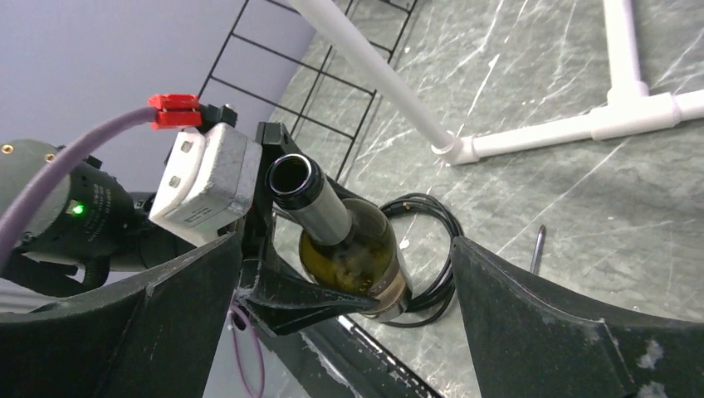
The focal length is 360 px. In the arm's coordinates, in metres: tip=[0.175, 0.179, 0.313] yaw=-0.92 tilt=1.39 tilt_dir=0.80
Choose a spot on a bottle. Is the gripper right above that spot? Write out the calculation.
Bottle: pixel (350, 254)
Spot straight below the gripper: (543, 322)
Offset right in the image ≈ -0.062 m
Offset up in the image ≈ 0.027 m
Image right, in the arm's axes = (cos(yaw), sin(yaw)) = (cos(-0.92), sin(-0.92)) = (0.606, -0.796)
Image up, in the arm's axes = (-sin(yaw), cos(yaw)) = (0.796, 0.606)
Move = offset right × image right + offset up × image up = -0.062 × (0.606, -0.796) + 0.027 × (0.796, 0.606) = (-0.016, 0.066) m
New position = tip + move = (0.175, 0.179) + (-0.016, 0.066) = (0.159, 0.245) m
Length of the move = √((-0.016)² + 0.066²) = 0.068 m
Lined up (within 0.02 m)? 0.068 ≥ 0.02, so no
